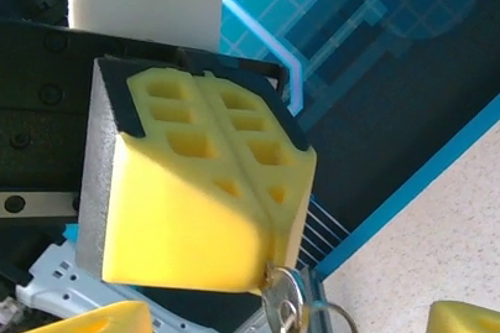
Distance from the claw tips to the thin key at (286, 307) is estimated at 0.2 in.
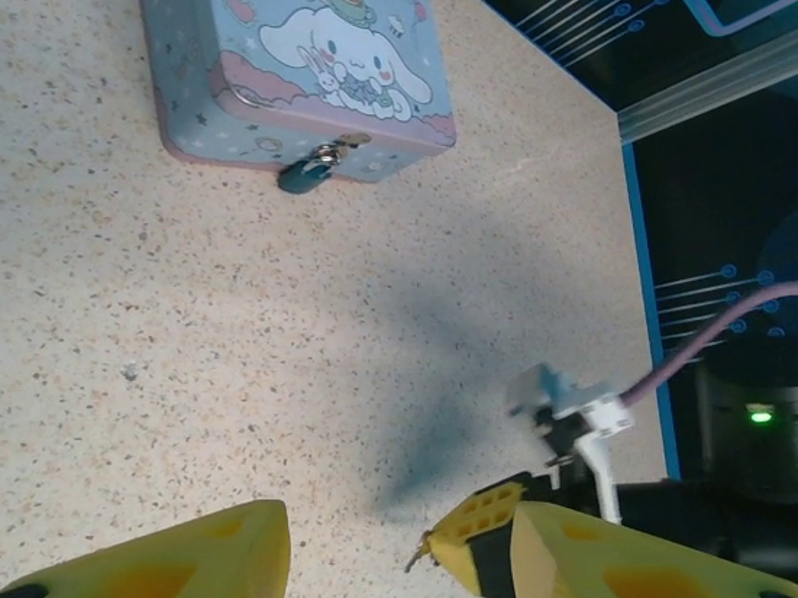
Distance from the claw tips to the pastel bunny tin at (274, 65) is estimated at 10.0 in.
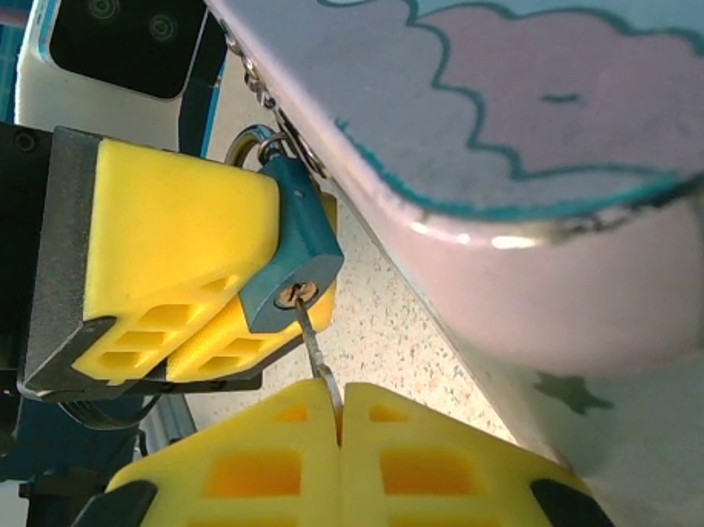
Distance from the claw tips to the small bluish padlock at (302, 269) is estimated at 1.0 in.
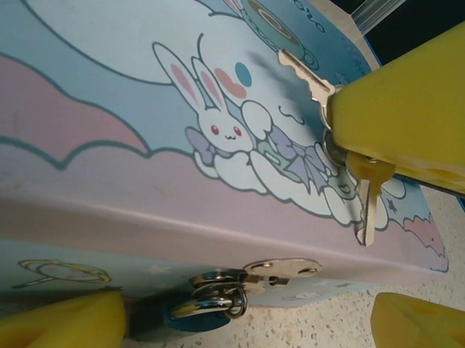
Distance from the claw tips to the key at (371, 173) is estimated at 2.0 in.
